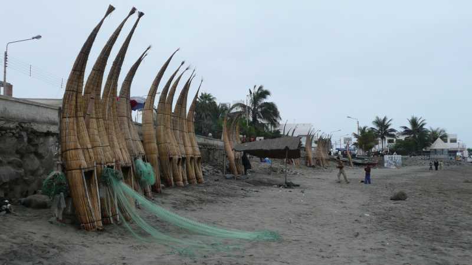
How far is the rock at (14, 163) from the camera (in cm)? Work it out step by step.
Opposite edges: (8, 163), (22, 163)
Actual size ≈ 29.9 cm
Size in pixels = 22 − 8 = 14 px
Focal length ≈ 400 px
Depth = focal length × actual size ÷ size in pixels = 400 × 29.9 ÷ 14 = 854.3 cm
